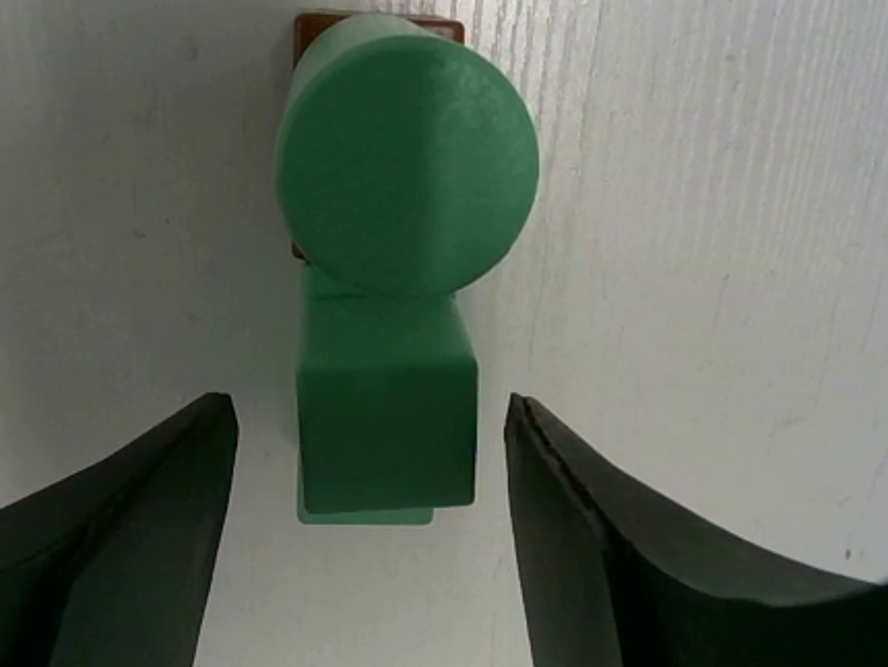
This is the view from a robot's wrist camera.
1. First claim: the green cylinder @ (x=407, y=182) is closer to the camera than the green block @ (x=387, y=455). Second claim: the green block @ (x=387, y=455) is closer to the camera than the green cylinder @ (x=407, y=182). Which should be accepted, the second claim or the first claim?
the first claim
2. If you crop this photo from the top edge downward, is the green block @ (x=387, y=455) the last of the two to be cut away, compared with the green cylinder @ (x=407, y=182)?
yes
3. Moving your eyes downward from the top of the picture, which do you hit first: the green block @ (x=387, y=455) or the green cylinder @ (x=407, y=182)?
the green cylinder
